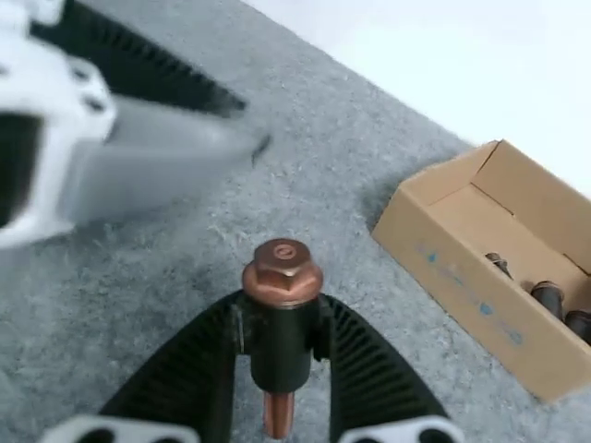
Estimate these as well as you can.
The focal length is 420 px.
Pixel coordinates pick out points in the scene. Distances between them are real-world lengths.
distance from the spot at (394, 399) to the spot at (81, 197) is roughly 8 centimeters
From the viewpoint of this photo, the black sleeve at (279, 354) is 11 centimeters away.
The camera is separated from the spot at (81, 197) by 9 centimeters.
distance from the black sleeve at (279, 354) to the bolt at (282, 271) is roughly 3 centimeters
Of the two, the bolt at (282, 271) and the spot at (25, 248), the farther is the spot at (25, 248).
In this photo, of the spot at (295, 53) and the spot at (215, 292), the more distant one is the spot at (295, 53).
